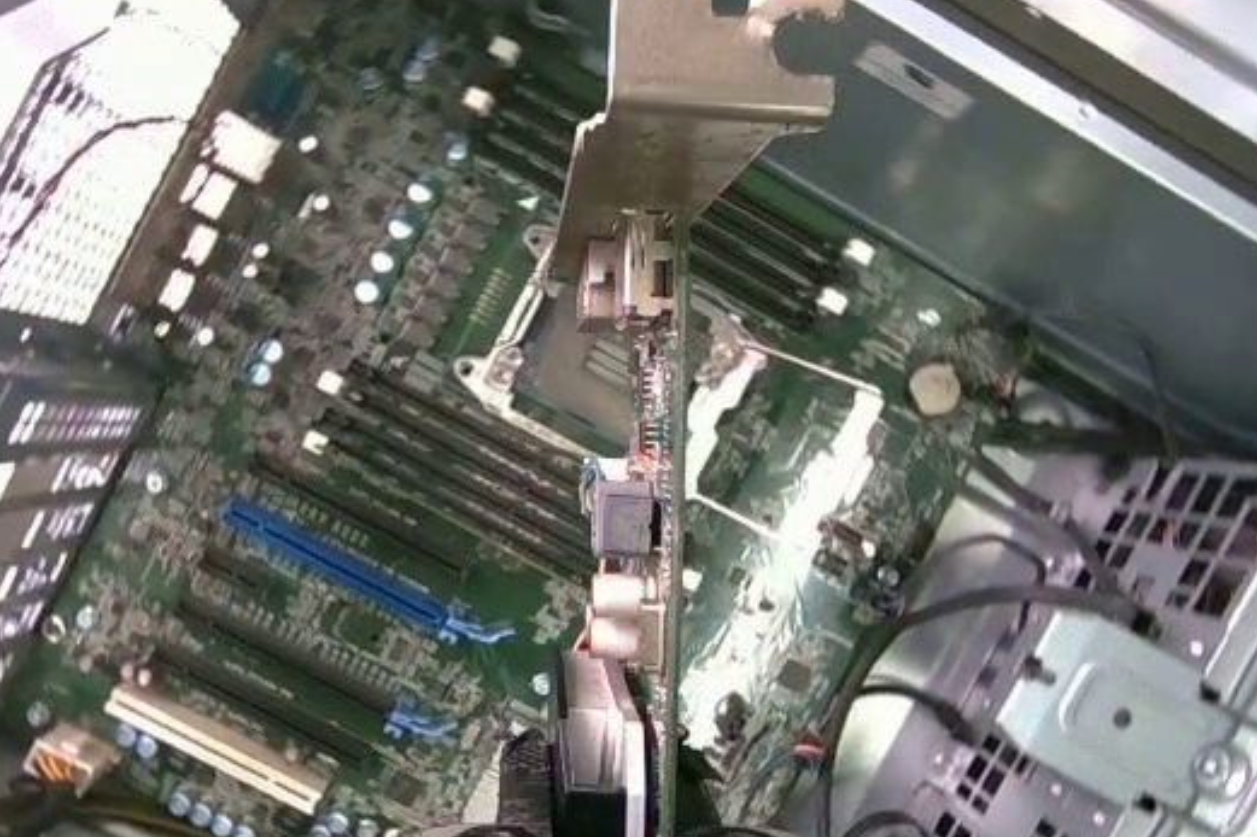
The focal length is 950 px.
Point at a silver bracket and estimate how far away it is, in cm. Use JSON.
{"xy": [1113, 712], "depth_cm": 29.3}
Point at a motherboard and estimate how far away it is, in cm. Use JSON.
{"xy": [324, 596], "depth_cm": 36.1}
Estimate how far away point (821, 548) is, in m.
0.36
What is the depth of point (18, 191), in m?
0.23
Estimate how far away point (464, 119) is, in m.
0.35
